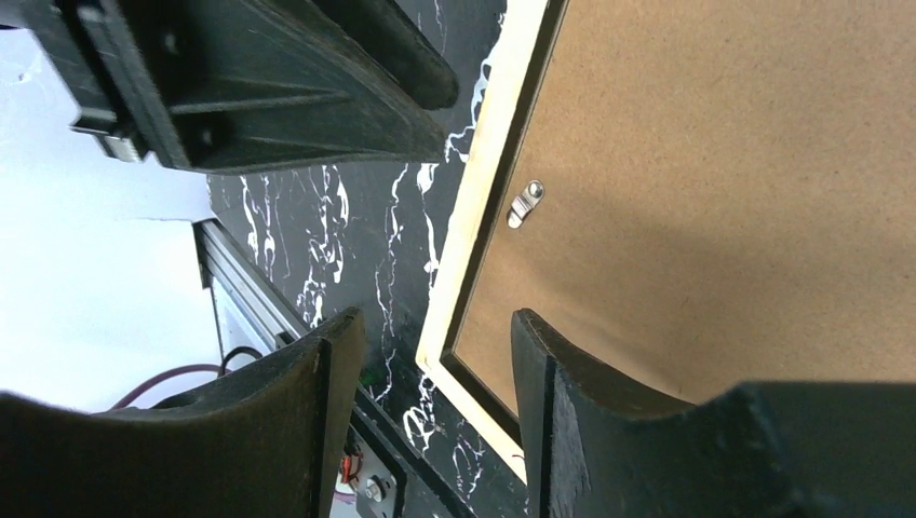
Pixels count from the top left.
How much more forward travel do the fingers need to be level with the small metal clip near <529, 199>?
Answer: 48 mm
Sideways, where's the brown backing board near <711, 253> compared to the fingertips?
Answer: Right: 79 mm
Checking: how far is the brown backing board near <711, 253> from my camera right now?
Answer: 132 mm
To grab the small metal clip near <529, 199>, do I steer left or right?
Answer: Right
